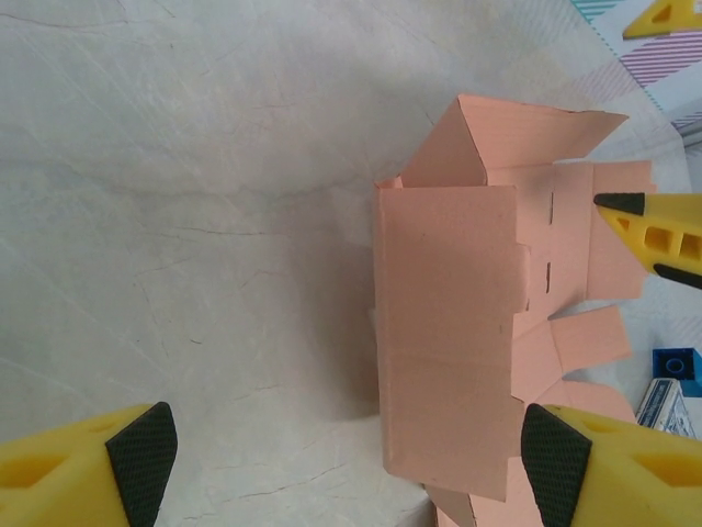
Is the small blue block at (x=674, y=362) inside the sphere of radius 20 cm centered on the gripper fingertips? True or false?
False.
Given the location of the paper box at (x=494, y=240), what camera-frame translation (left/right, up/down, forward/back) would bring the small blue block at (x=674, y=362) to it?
Left 25.5 cm, up 9.6 cm, back 26.1 cm.
